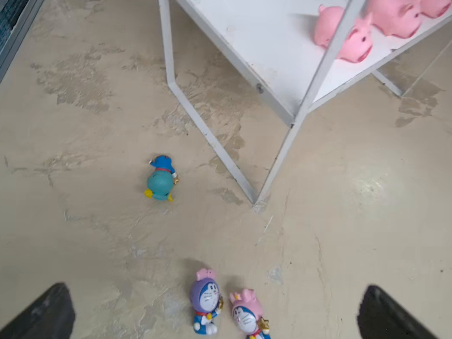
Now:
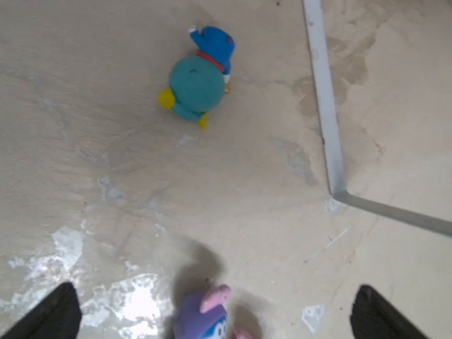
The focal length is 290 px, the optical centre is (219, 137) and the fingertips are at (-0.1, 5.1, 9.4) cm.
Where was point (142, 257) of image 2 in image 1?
[164, 279]
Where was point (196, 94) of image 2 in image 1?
[160, 185]
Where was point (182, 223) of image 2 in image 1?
[179, 253]
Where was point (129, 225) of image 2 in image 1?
[152, 265]
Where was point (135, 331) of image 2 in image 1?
[173, 323]
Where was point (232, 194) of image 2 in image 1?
[199, 227]
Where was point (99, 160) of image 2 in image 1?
[127, 239]
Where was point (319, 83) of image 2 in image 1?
[221, 156]
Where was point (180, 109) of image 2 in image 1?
[156, 195]
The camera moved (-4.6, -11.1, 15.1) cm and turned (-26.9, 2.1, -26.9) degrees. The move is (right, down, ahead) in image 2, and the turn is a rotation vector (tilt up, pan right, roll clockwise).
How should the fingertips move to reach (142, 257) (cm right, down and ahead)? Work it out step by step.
Same point in image 1: (164, 279)
Lens distortion: small
With the camera's turn undone = (164, 279) rotated by (26.9, -2.1, 26.9) degrees = (134, 99)
Shift in y = 99 - 257 = -158 px
Pixels from centre = 99 - 137 = -38 px
Depth = (focal length · move down - pixels from centre · move ahead) / shift = (290 · (-11.1) - (-38) · 15.1) / (-158) = (-3219 - (-573.8)) / (-158) = -2645.2 / (-158) = 16.7 cm
Right of the camera ≈ -4.5 cm
Down from the camera ≈ 6.5 cm
From the fingertips = (right, down, depth) - fingertips = (-4.5, 6.5, 16.7) - (-0.1, 5.1, 9.4) = (-4.4, 1.4, 7.3) cm
Between the fingers? no
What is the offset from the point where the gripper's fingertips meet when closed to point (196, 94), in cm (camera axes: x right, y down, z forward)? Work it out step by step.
Same point in image 1: (160, 185)
Lens distortion: small, but non-square pixels can throw off triangulation
Depth ≈ 14.9 cm
Right of the camera = (x - centre x) · depth / focal length = (196 - 219) · 14.9 / 290 = -1.2 cm
Down from the camera = (y - centre y) · depth / focal length = (94 - 137) · 14.9 / 290 = -2.2 cm
From the fingertips = (right, down, depth) - fingertips = (-1.2, -2.2, 14.9) - (-0.1, 5.1, 9.4) = (-1.1, -7.3, 5.5) cm
Between the fingers? no
